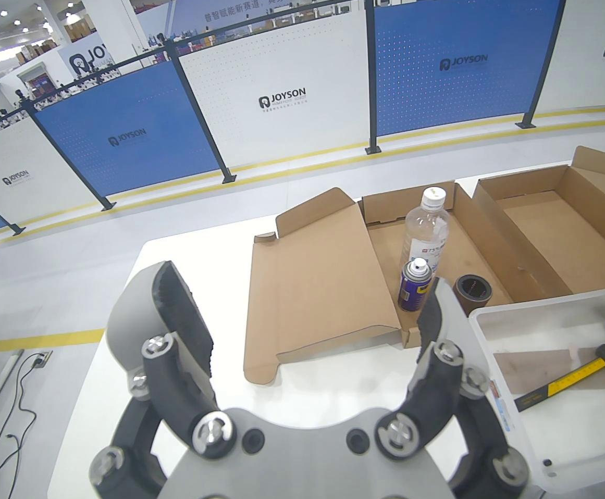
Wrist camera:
camera to the surface at (565, 276) distance pls
(Unit: cm) A rough figure will do.
around 41 cm
Could you estimate how far the surface at (39, 396) is from the camera (cm)? A rough figure will do.
around 128 cm
how much further is the surface at (312, 179) than the surface at (52, 421) from the cam
(Unit: cm) A rough figure will do.
around 112 cm
Which is the closer of the two, the surface at (176, 457) or the surface at (300, 137)?
the surface at (176, 457)
